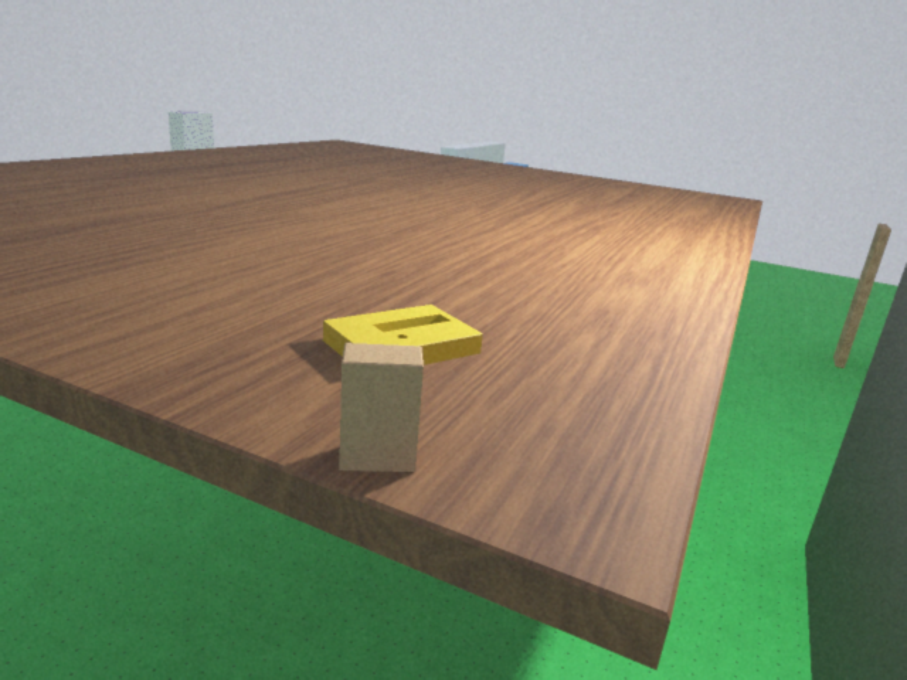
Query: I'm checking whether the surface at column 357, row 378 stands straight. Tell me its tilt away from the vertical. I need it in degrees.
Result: 0
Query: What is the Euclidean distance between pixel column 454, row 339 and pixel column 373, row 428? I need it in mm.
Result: 154
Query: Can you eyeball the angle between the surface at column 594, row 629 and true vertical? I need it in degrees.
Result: 0
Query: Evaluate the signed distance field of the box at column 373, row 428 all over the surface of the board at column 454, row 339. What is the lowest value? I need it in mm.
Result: 85
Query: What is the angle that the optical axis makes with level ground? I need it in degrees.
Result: 22
